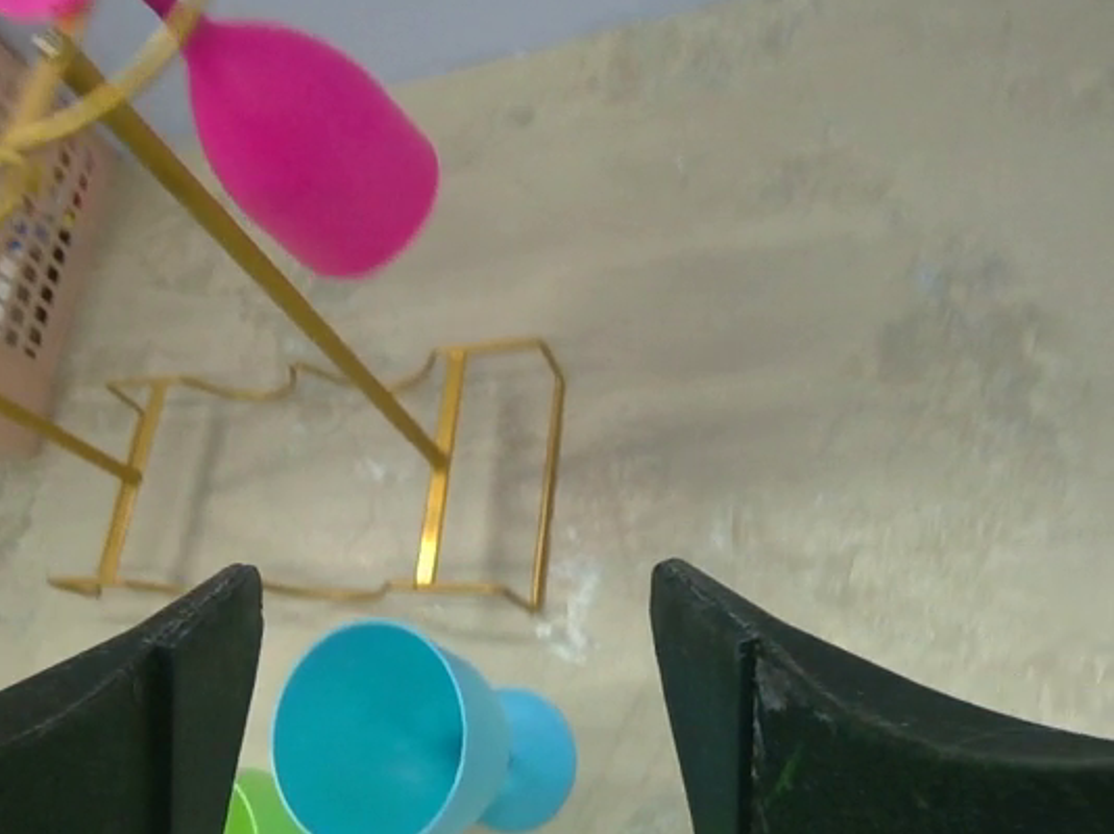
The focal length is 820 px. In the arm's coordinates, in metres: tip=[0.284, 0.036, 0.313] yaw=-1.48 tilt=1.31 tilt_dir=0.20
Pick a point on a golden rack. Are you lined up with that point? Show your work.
Golden rack: at (13, 167)
Spot straight below the gripper: (694, 734)
Gap right in the image ≈ -0.116 m
Gap up in the image ≈ 0.117 m
Image right, in the arm's axes = (cos(yaw), sin(yaw)) = (cos(-1.48), sin(-1.48)) = (0.091, -0.996)
Image up, in the arm's axes = (-sin(yaw), cos(yaw)) = (0.996, 0.091)
Move = gap right · image right + gap up · image up = -0.116 · (0.091, -0.996) + 0.117 · (0.996, 0.091) = (0.106, 0.126) m
Goal = tip + move = (0.284, 0.036) + (0.106, 0.126) = (0.390, 0.162) m
Length of the move = √(0.106² + 0.126²) = 0.165 m
Lined up (within 0.02 m)? 0.165 ≥ 0.02, so no
